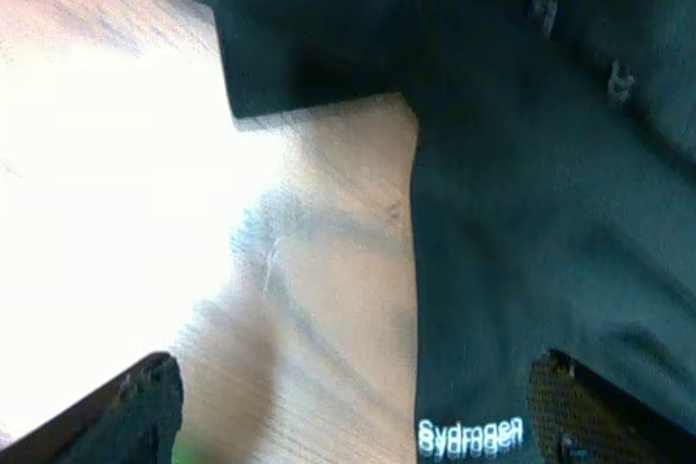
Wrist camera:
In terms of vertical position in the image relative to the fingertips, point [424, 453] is further down.
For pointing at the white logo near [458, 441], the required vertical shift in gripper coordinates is down.
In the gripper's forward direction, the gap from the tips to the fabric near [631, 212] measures 12.7 cm.
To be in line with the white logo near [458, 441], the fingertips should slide 5.2 cm to the right.
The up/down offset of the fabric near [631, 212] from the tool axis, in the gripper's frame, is 3.1 cm down.
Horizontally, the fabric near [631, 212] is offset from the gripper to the right.
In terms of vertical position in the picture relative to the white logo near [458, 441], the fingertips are further up.
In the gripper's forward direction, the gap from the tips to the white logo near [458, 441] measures 10.3 cm.
